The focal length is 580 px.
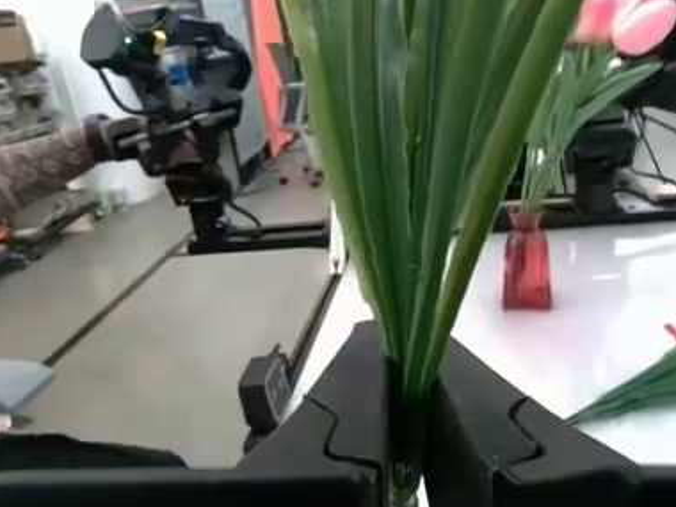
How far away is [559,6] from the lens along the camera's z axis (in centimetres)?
7.4

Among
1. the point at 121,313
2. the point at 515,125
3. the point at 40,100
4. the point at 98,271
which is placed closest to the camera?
the point at 515,125

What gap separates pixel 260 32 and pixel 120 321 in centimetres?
282.1

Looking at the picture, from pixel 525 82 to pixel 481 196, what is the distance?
0.054ft

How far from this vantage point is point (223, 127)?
0.809 meters

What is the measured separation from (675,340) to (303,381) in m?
0.368

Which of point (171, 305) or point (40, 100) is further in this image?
point (40, 100)

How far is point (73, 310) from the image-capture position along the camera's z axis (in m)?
2.904

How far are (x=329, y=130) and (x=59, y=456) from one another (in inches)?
32.49

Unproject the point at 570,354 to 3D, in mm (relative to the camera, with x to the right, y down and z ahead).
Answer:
(229, 100, 563)

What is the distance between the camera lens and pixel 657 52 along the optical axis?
24.33 inches

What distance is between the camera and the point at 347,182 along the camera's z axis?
83 millimetres

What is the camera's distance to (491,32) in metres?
0.075

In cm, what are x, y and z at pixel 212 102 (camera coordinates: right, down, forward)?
(-17.3, -20.9, 79.6)

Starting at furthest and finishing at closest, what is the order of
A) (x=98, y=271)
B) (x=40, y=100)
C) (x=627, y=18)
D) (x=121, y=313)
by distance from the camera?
1. (x=40, y=100)
2. (x=98, y=271)
3. (x=121, y=313)
4. (x=627, y=18)

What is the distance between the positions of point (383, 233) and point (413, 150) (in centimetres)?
1.3

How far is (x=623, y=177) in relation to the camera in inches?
32.25

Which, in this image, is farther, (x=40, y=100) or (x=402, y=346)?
(x=40, y=100)

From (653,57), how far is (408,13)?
65.7 cm

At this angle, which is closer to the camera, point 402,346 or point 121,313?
point 402,346

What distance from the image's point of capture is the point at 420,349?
3.49 inches

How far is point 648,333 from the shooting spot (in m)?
0.577

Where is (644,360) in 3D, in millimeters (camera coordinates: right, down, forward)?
(289, 100, 534)
